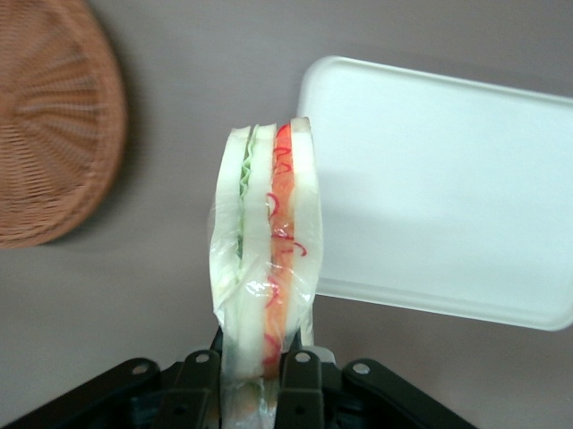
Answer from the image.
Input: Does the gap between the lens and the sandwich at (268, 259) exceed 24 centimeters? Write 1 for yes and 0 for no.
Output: 0
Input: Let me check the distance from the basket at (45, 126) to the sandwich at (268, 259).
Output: I get 36.6 centimeters.
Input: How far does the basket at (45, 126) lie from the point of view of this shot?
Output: Around 37.2 centimeters.
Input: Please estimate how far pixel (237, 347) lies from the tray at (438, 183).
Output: roughly 33.9 centimeters
